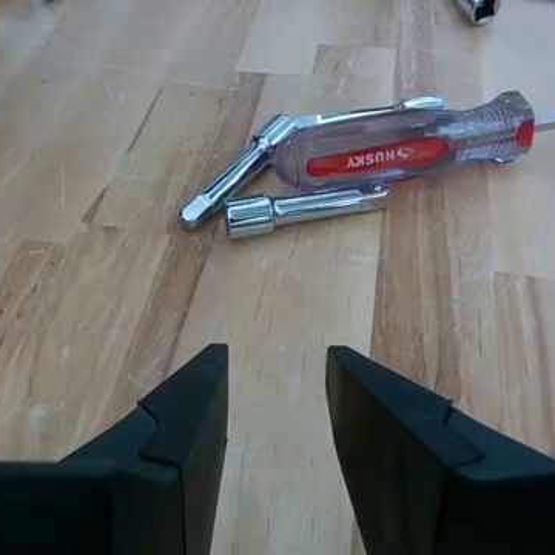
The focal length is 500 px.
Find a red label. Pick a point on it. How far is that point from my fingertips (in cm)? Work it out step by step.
Where the fingertips would meet: at (277, 370), depth ≈ 11.0 cm
Red label: at (420, 151), depth ≈ 20.7 cm
Ahead = object depth − fingertip depth = 20.7 − 11.0 = 9.7 cm
Right of the fingertips ≈ 6.9 cm
Down from the fingertips ≈ -7.4 cm
Total distance = √(ahead² + right² + down²) = √(9.7² + 6.9² + (-7.4)²) = 14.0 cm
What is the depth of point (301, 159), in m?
0.209
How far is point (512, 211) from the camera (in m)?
0.210
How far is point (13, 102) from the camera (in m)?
0.284
